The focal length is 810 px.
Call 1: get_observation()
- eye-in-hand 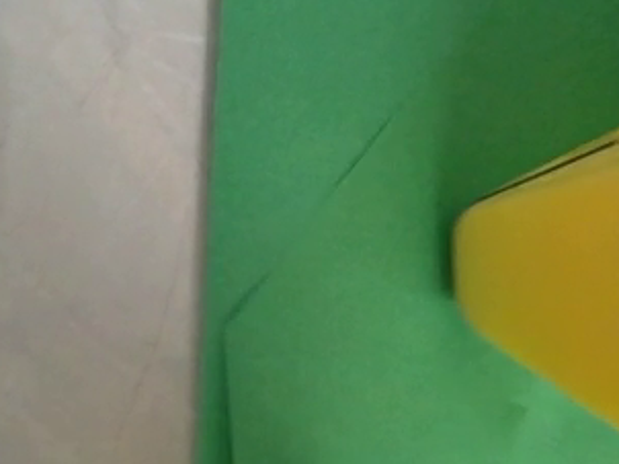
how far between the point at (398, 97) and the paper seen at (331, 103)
1.0 centimeters
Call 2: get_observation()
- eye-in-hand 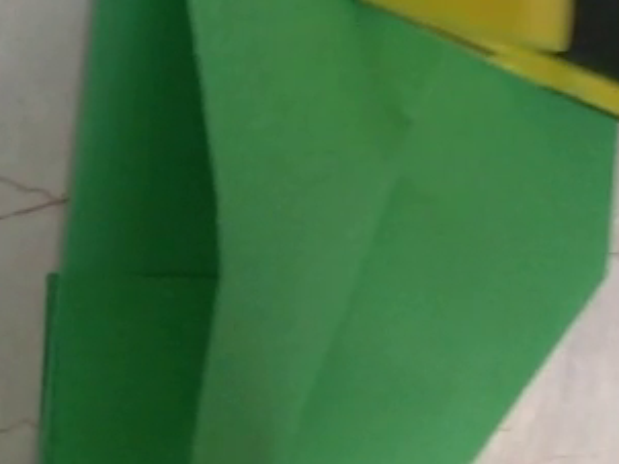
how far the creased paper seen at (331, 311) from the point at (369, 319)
0.8 centimeters
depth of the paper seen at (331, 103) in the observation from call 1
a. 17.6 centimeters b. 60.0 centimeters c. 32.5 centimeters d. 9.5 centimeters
d
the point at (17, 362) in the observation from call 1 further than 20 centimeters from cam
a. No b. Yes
a
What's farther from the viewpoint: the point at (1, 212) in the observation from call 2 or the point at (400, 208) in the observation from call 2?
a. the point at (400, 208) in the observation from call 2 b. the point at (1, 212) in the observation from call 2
a
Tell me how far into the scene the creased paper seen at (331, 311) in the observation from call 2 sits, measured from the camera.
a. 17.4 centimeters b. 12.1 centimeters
b
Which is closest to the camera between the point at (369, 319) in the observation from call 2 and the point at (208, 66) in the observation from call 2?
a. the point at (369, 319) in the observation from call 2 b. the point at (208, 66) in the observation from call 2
b
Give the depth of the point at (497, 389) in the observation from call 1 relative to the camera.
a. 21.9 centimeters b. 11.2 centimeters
b
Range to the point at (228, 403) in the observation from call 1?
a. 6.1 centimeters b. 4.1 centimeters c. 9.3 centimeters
c
